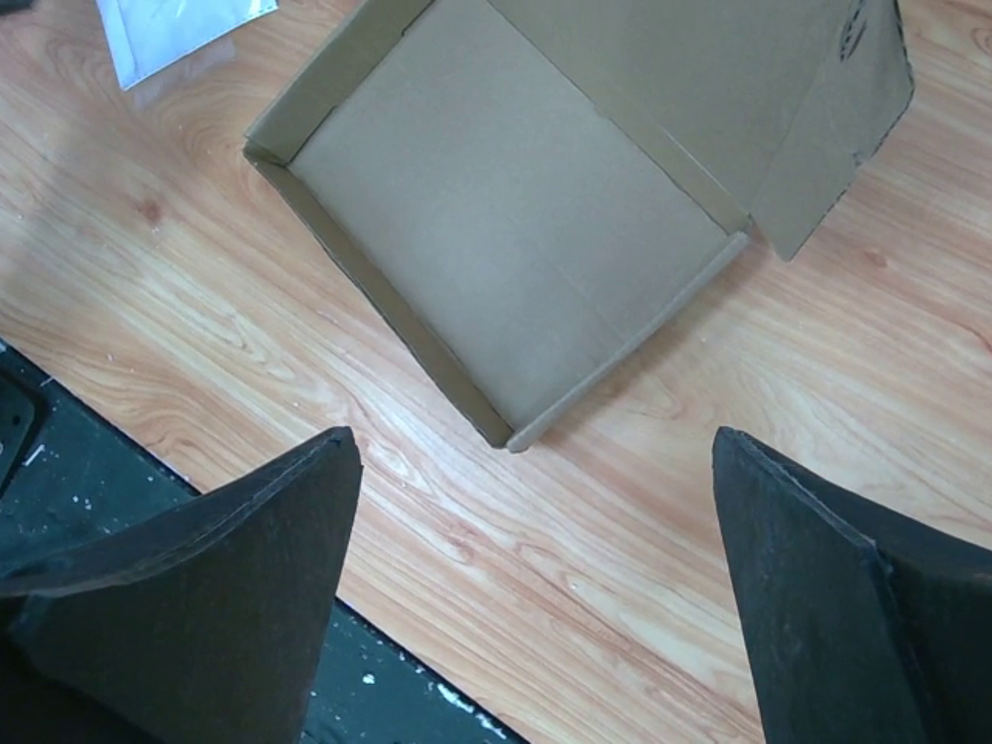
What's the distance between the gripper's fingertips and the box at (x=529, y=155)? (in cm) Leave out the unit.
20
